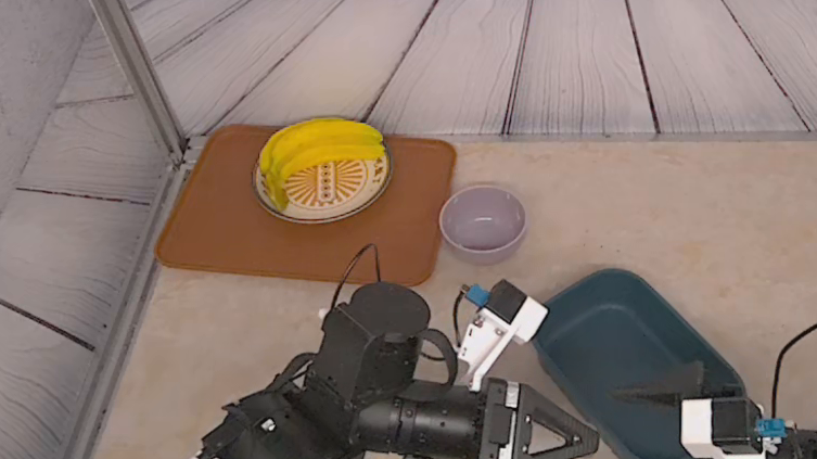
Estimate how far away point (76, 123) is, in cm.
102.0
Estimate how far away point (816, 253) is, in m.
1.10
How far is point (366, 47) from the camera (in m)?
1.15
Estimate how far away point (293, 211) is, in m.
1.12
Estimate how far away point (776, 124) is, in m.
1.26
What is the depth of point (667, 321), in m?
0.97
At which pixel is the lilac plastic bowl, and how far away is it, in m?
(482, 222), 1.093 m
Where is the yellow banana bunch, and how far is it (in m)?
(295, 143), 1.151 m
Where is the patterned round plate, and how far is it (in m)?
(333, 193), 1.159 m
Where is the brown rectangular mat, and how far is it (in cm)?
(218, 214), 113.8 cm
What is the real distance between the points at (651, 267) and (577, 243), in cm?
10.4
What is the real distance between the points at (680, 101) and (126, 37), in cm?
78.1
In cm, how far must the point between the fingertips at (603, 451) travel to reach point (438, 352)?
16.9
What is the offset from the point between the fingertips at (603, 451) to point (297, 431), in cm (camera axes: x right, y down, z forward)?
-21.1, -4.0, -8.7
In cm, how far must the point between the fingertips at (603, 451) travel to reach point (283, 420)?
24.1
